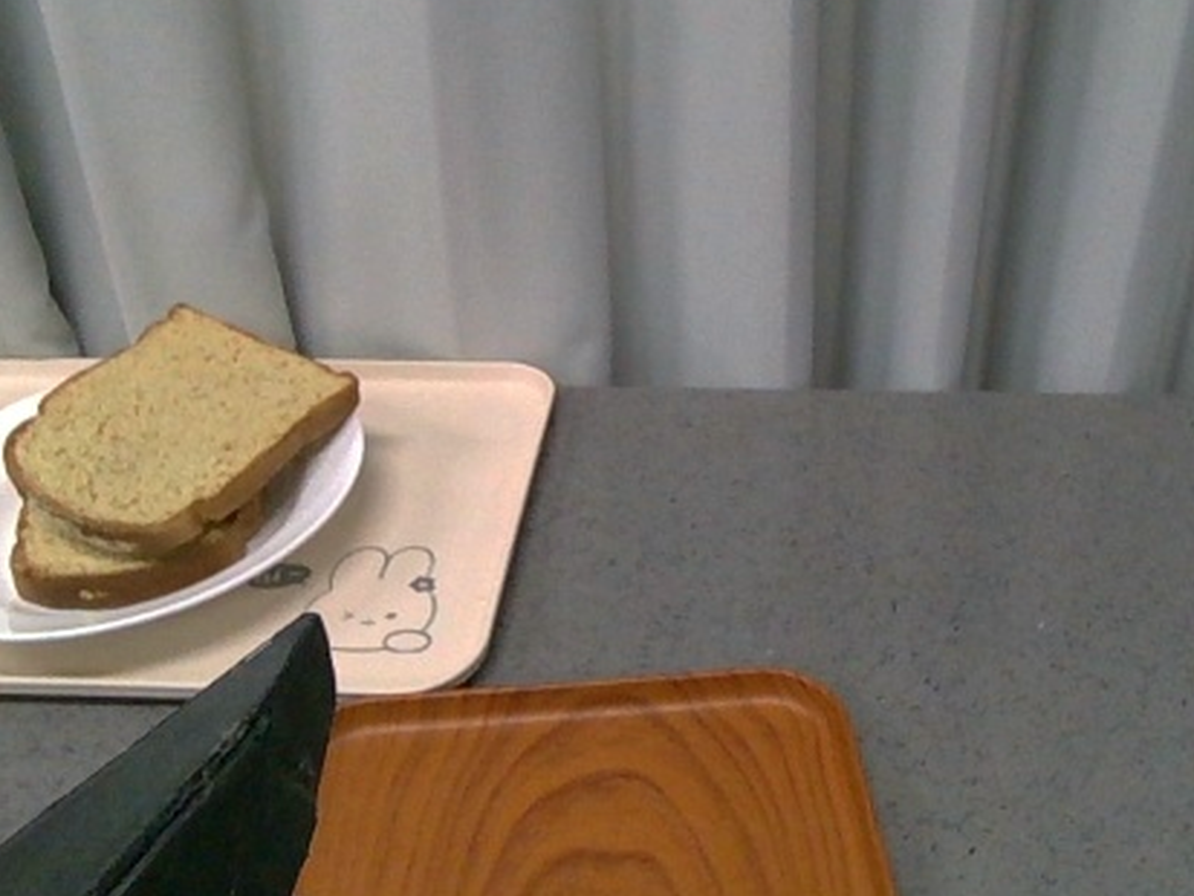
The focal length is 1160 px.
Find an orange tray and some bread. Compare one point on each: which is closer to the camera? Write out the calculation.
Orange tray: at (634, 868), depth ≈ 40.7 cm
Bread: at (157, 440), depth ≈ 52.0 cm
Depths: 40.7 < 52.0
Answer: orange tray
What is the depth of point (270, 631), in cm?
51.5
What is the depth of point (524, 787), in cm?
43.8
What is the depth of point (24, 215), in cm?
66.8
